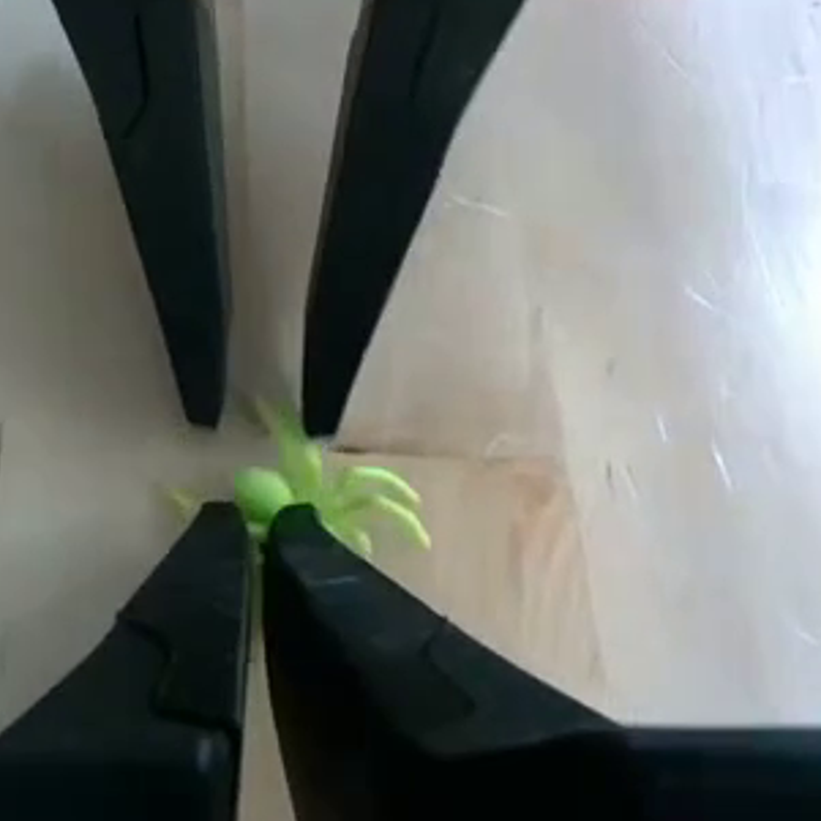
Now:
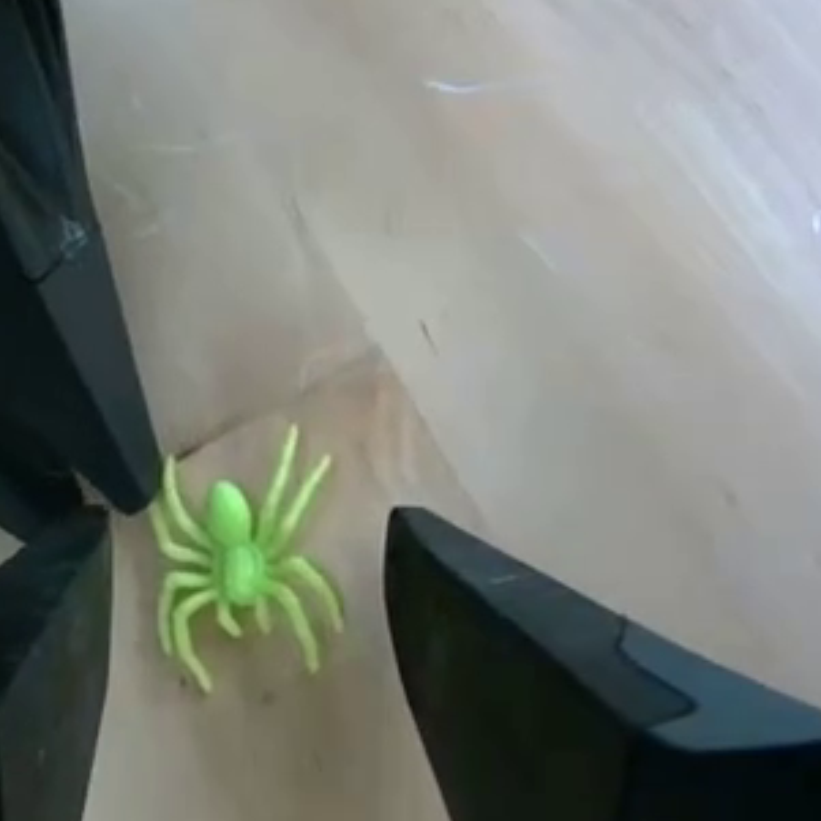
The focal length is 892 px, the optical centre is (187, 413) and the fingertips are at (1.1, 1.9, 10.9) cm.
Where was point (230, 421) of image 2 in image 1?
[406, 446]
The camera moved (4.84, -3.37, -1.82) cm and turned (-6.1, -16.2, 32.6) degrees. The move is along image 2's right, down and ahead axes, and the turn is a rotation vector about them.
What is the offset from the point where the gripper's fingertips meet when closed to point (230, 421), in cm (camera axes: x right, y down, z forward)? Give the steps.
Same point in image 1: (406, 446)
Lens distortion: small
With the camera's turn undone = (406, 446) rotated by (6.1, 16.2, -32.6) degrees = (643, 138)
Shift in x = 643 − 230 = 413 px
Pixels from centre = 643 − 187 = 456 px
Depth = (focal length × move right − pixels from centre × move ahead) ÷ shift = (892 × 4.84 − 456 × (-1.82)) ÷ 413 = (4317.28 − (-829.92)) ÷ 413 = 5147.2 ÷ 413 = 12.5 cm
Right of the camera = (x − centre x) × depth ÷ focal length = (230 − 187) × 12.5 ÷ 892 = 0.6 cm
Down from the camera = (y − centre y) × depth ÷ focal length = (421 − 413) × 12.5 ÷ 892 = 0.1 cm
From the fingertips = (right, down, depth) − fingertips = (0.6, 0.1, 12.5) − (1.1, 1.9, 10.9) = (-0.5, -1.8, 1.6) cm
Is that point where the fingertips would close? no
